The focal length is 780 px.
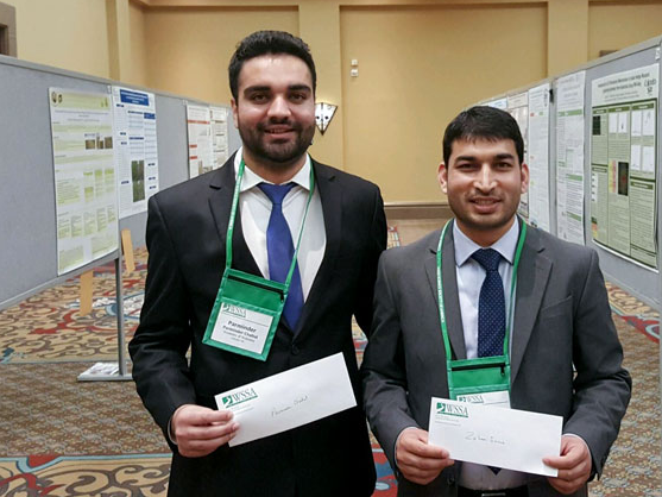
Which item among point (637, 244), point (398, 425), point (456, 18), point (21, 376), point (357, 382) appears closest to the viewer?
point (398, 425)

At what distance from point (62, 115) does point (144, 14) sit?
34.6 ft

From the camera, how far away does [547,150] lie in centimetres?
440

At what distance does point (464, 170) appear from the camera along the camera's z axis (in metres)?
1.54

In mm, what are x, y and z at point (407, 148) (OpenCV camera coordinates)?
(1342, -1770, 13689)

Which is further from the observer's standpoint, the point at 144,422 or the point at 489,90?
the point at 489,90

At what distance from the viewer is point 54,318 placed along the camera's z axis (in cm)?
675

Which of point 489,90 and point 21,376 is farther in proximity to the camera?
point 489,90

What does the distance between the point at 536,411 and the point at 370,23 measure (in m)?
12.7

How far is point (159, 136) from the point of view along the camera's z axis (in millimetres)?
5419

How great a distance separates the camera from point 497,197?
4.91ft

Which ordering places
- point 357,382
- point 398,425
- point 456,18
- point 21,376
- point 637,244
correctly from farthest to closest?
point 456,18, point 21,376, point 637,244, point 357,382, point 398,425

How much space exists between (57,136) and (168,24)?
34.8 feet

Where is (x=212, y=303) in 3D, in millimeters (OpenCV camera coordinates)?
(-244, 114, 1632)

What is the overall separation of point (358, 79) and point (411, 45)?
1091 millimetres

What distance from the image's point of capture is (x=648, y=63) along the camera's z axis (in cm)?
285

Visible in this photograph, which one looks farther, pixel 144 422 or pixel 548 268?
pixel 144 422

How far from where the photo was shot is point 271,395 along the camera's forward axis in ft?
5.05

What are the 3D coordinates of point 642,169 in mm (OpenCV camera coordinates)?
(1190, -303, 2909)

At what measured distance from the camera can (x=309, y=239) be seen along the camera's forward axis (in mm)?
1663

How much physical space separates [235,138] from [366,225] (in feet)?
27.8

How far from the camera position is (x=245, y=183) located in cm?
166

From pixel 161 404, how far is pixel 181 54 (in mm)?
12769
